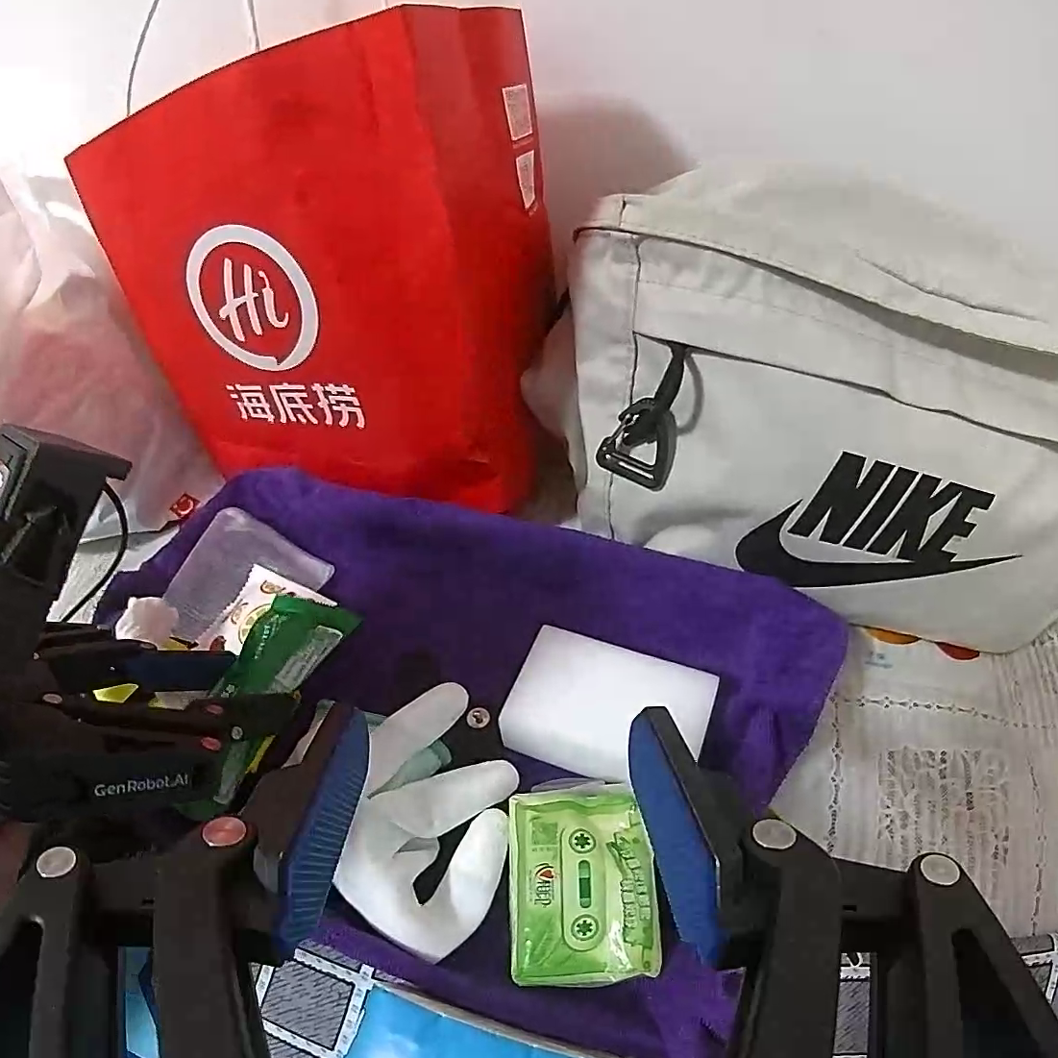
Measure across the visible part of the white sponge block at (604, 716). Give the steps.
True size ≈ 5.4 cm
Opposite edges: (587, 775), (625, 649)
Size in the image = √((625 − 587)² + (775 − 649)²) = 132 px
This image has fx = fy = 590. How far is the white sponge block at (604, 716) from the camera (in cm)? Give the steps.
Distance from the camera = focal length × true size ÷ size in the image = 590 × 5.4 ÷ 132 = 24.1 cm
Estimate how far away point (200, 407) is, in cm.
33.5
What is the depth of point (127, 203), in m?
0.22
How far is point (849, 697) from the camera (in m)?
0.25
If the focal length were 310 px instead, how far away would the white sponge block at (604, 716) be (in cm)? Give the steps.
Distance from the camera = focal length × true size ÷ size in the image = 310 × 5.4 ÷ 132 = 12.7 cm
